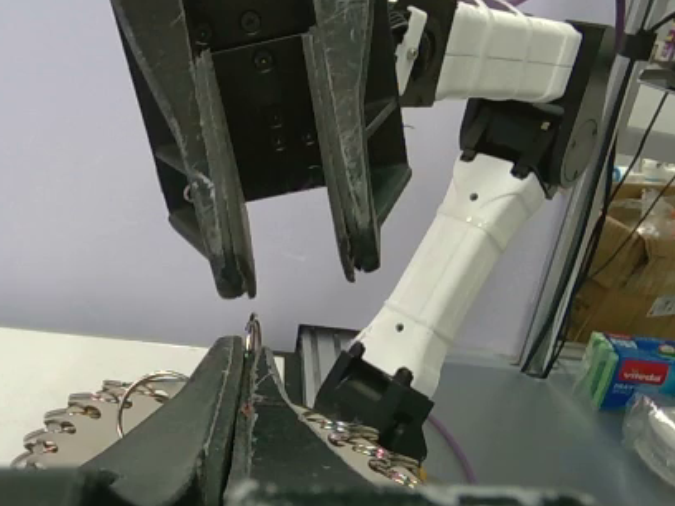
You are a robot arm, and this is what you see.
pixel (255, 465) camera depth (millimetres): 78
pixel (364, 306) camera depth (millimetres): 855
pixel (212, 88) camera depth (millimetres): 178
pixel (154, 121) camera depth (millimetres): 196
